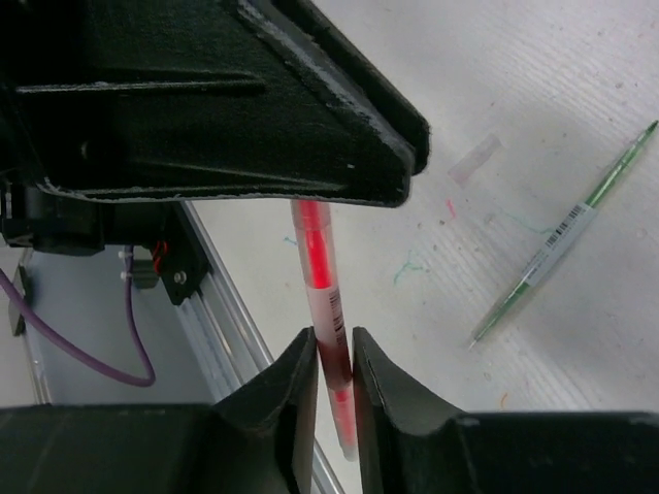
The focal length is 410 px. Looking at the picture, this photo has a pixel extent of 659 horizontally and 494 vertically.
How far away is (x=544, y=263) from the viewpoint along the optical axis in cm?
20.7

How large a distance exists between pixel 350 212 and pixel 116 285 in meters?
0.40

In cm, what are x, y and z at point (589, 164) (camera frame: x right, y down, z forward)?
(13.1, -4.1, 20.0)

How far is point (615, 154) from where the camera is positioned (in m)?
0.19

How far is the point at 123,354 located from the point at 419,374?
1.397ft

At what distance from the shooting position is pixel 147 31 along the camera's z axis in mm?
79

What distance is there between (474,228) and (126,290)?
433 millimetres

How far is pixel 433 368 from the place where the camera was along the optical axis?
25.1cm

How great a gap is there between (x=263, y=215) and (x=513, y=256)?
0.697ft

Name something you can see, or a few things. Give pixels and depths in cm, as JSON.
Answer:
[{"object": "red pen", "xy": [322, 278], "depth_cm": 11.4}]

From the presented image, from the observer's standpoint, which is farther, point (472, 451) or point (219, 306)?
point (219, 306)

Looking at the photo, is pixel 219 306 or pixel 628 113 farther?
pixel 219 306

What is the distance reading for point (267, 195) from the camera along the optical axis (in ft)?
0.29

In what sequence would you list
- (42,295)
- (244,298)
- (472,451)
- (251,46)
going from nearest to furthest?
(472,451) < (251,46) < (244,298) < (42,295)

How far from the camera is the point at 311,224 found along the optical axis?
0.347ft

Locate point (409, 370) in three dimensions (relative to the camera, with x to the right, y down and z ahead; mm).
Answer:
(53, 81, 262)

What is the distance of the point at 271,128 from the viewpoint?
8.2 centimetres

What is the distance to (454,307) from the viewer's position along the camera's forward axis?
0.801ft
